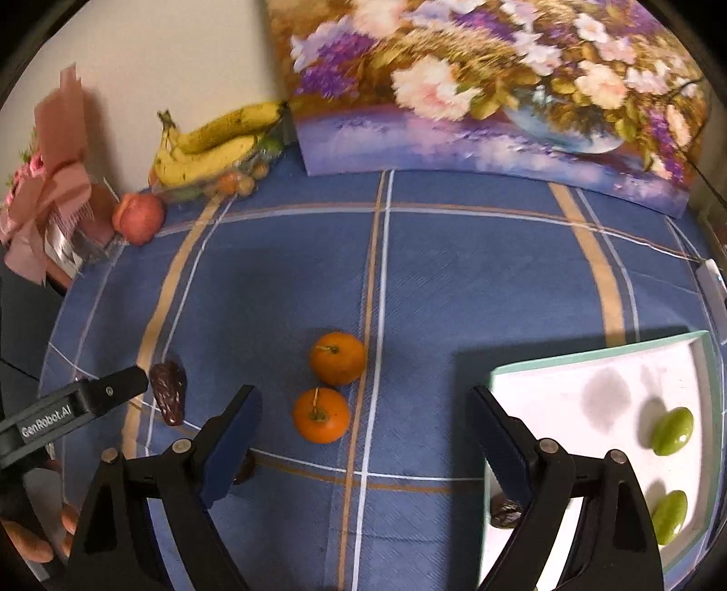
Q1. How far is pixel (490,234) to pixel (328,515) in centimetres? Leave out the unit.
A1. 25.4

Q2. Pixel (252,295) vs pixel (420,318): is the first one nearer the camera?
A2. no

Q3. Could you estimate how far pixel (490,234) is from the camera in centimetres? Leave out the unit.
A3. 22.1

